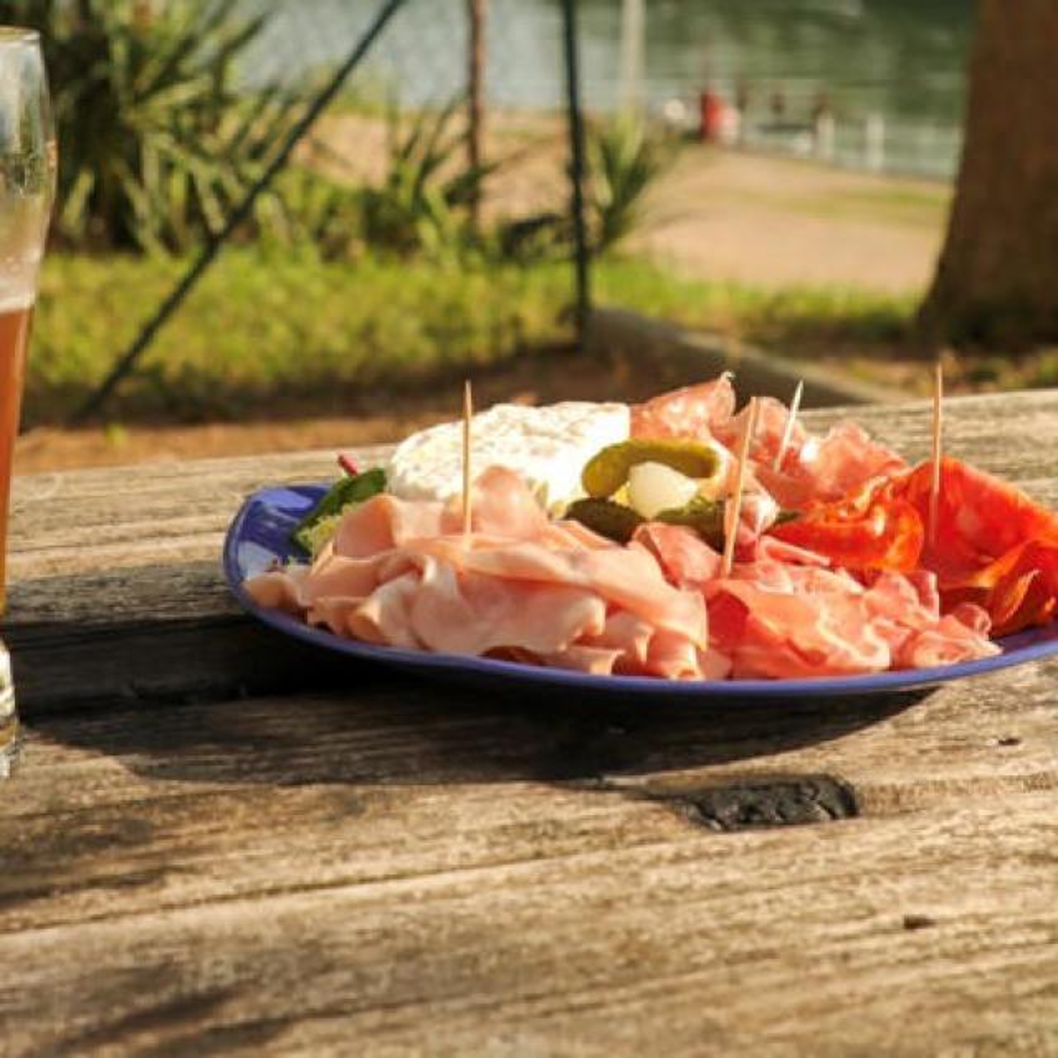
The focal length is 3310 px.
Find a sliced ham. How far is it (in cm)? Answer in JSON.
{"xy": [495, 587], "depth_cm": 102.0}
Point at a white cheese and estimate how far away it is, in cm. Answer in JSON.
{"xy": [511, 448], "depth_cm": 112.9}
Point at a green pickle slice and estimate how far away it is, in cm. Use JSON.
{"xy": [643, 452], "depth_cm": 110.0}
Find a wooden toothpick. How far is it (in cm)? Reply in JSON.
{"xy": [936, 450], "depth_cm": 108.5}
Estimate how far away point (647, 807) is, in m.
0.99
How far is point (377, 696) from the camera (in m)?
1.07
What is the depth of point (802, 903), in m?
0.93
